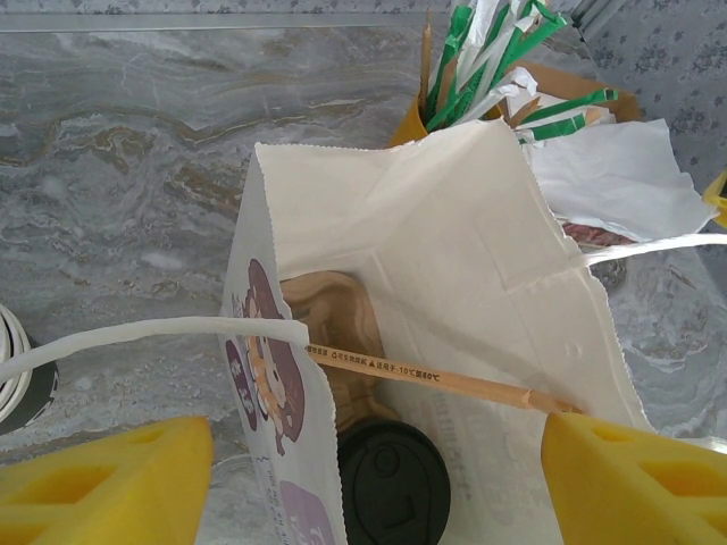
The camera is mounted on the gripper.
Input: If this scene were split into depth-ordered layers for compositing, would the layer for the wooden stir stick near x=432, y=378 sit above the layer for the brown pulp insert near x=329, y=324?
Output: yes
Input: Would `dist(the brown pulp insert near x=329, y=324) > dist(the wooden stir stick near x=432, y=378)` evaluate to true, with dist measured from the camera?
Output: yes
